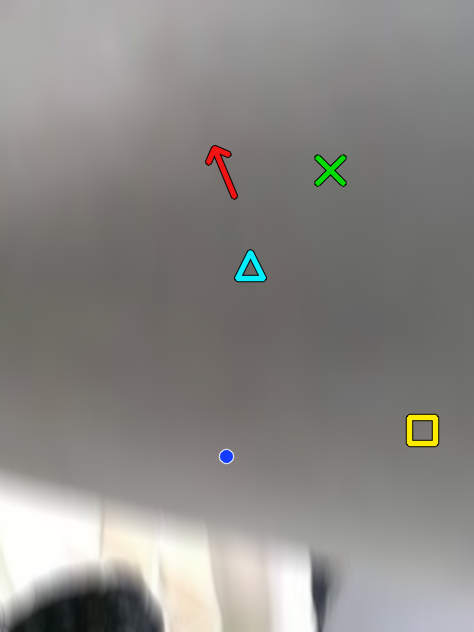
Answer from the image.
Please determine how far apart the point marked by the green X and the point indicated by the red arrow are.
0.8 centimetres

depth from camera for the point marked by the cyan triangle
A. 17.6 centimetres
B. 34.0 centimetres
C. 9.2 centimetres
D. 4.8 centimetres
D

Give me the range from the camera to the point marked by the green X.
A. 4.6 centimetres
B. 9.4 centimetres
A

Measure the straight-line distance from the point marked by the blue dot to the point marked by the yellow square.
1.4 centimetres

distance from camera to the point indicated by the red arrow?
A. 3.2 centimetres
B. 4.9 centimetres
B

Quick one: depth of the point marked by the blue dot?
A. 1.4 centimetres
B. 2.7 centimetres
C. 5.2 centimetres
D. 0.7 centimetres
C

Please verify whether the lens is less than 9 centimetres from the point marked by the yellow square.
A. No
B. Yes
B

